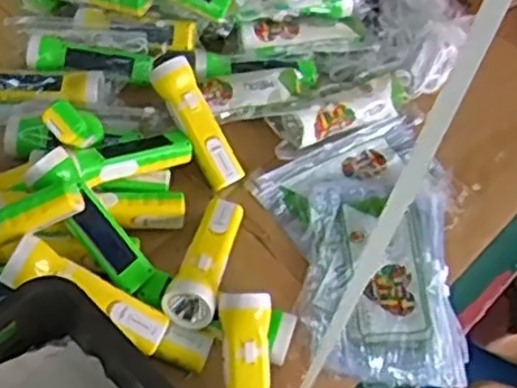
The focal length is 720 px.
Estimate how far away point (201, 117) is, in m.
0.862
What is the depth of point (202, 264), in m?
0.771
